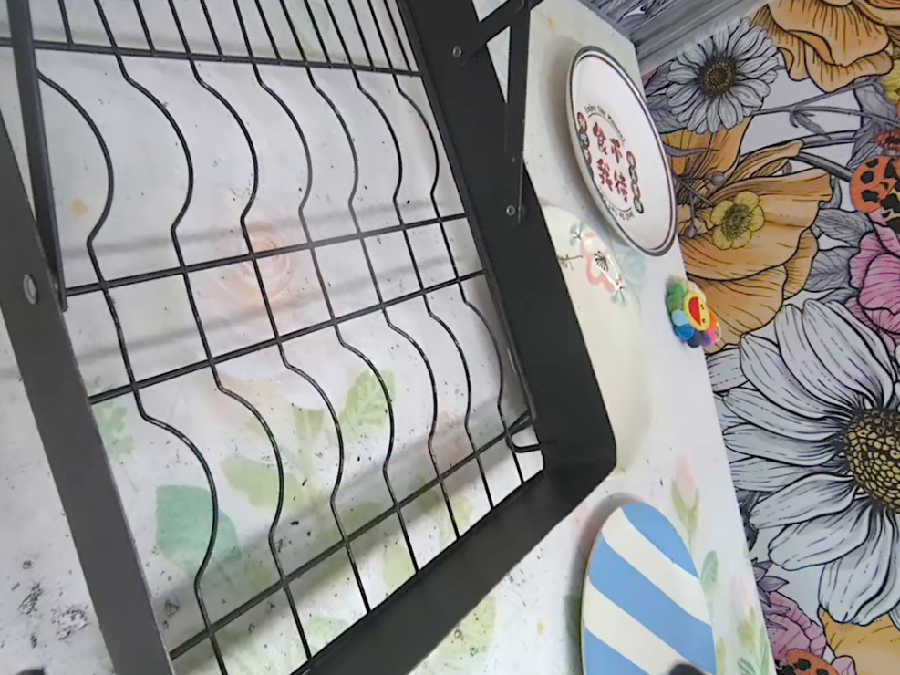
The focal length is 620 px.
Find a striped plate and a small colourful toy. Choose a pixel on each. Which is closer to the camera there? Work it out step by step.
Striped plate: pixel (647, 617), depth ≈ 47.9 cm
Small colourful toy: pixel (689, 314), depth ≈ 63.4 cm
Depths: 47.9 < 63.4
Closer to the camera: striped plate
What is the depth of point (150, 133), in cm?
26.6
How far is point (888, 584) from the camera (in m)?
0.620
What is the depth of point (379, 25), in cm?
37.8
